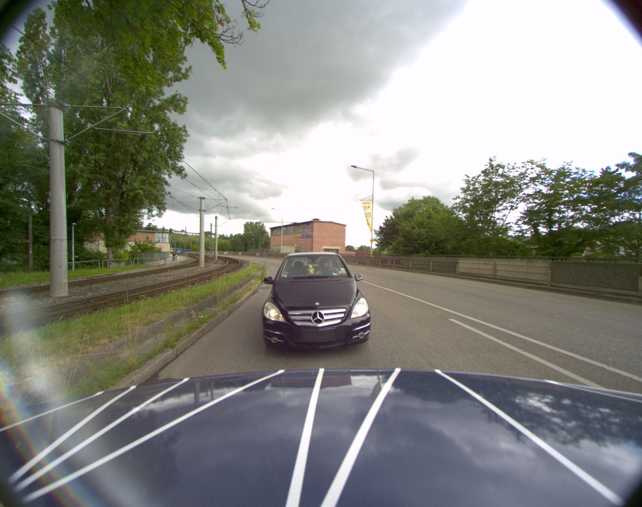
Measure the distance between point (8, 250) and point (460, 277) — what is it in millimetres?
32073

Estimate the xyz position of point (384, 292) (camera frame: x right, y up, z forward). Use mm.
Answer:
(2463, -1470, 8957)

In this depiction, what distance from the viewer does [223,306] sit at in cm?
576

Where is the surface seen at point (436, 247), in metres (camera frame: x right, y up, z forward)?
(11.55, 0.87, 22.84)

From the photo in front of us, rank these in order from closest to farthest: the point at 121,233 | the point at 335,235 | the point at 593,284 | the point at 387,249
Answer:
1. the point at 593,284
2. the point at 121,233
3. the point at 387,249
4. the point at 335,235

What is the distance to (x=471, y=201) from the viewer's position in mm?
17725

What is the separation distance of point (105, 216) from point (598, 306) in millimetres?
31314

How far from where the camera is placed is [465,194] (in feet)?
56.1

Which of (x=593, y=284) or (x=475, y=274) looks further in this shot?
(x=475, y=274)

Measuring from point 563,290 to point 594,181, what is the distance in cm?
1033

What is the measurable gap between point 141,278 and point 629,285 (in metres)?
20.9

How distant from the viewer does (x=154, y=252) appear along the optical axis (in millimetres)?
29922

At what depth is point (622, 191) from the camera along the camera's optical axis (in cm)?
1095

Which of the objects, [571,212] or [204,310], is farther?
[571,212]

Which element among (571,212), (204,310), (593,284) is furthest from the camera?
(571,212)

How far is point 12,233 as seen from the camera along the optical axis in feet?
57.6

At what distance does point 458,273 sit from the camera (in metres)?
12.2

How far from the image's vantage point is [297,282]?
5.46 m

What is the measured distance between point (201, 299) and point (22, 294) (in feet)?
30.4

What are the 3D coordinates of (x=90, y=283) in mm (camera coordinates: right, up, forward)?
(-12663, -1503, 12310)

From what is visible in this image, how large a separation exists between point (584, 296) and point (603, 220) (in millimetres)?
8332

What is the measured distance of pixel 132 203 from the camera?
73.6ft

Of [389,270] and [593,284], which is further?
[389,270]
